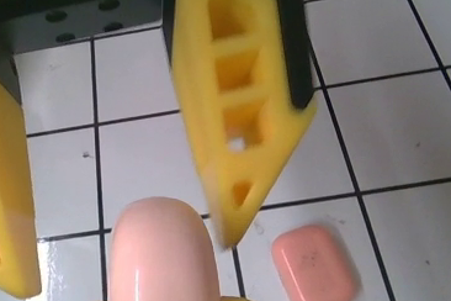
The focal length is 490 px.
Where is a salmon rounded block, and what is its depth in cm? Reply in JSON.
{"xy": [314, 268], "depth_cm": 32.9}
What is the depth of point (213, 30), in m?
0.109
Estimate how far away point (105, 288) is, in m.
0.364
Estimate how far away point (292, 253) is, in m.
0.336
